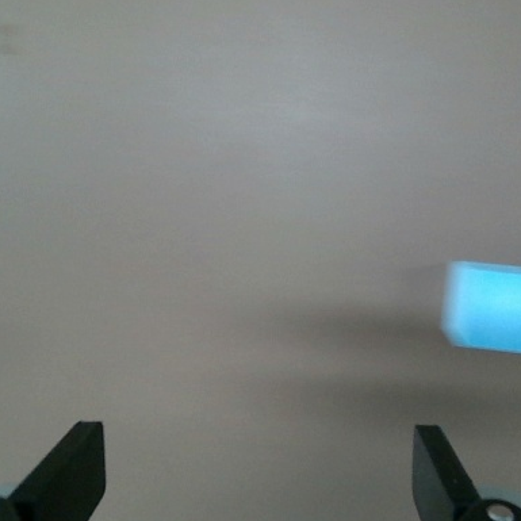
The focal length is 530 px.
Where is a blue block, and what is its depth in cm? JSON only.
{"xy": [495, 303], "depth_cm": 38.9}
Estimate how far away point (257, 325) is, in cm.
48.9
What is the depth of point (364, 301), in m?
0.475
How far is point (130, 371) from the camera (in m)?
0.508
